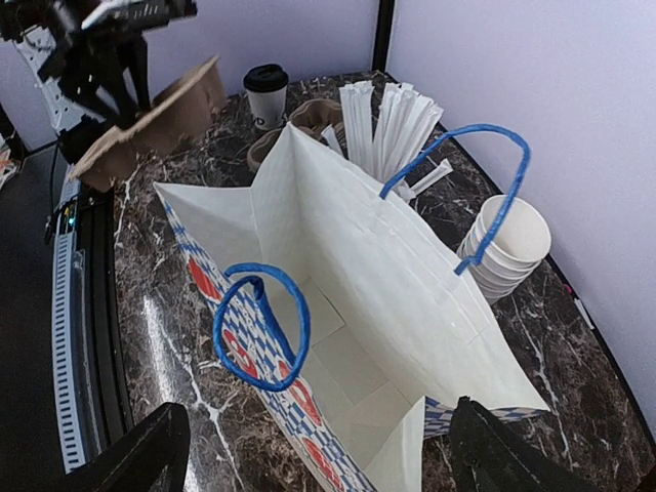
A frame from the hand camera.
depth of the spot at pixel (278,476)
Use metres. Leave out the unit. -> 0.355
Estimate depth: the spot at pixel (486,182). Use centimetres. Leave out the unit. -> 63.8
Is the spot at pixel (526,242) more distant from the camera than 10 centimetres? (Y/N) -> Y
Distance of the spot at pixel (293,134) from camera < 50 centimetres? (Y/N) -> Y
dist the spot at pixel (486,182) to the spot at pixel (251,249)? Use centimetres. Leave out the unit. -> 53.1
